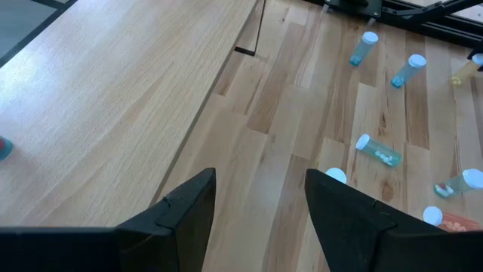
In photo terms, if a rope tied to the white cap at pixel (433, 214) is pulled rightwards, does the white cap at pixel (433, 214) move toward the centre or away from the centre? away from the centre
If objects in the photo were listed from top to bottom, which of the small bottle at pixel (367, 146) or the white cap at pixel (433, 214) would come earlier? the small bottle
